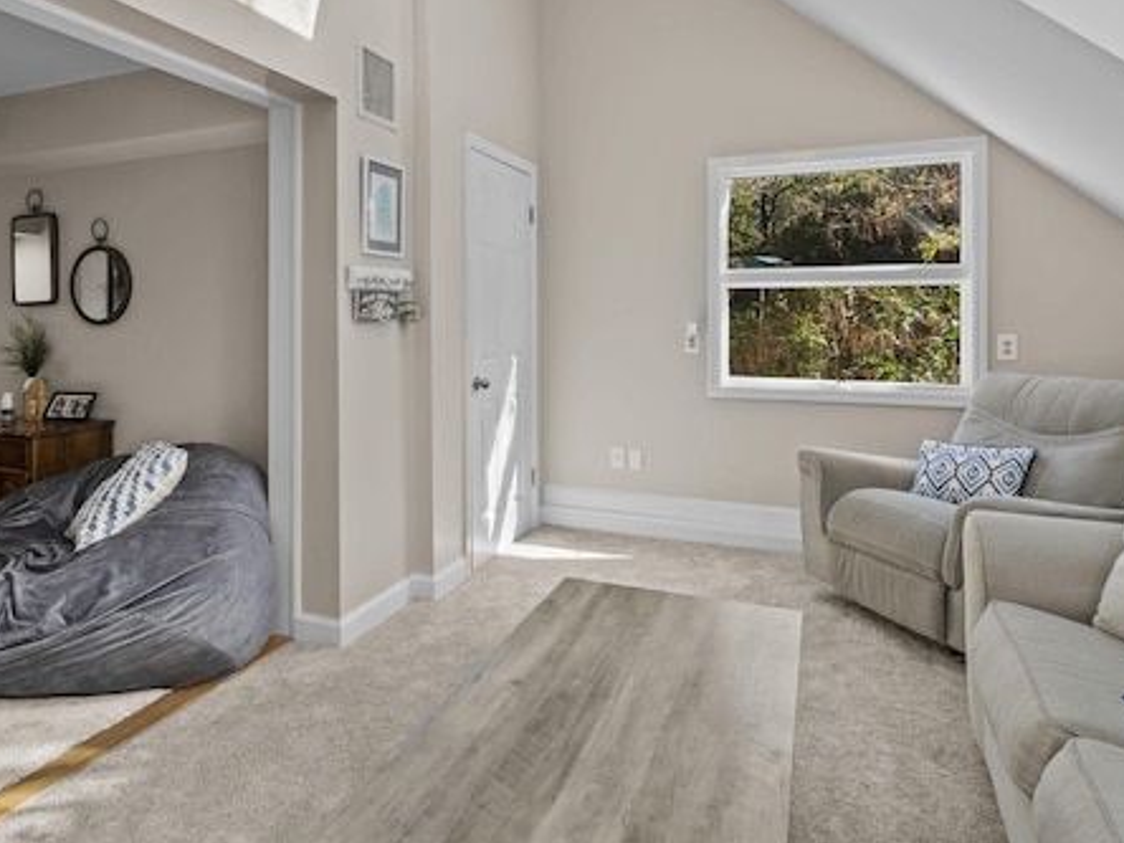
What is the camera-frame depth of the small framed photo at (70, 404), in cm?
425.0
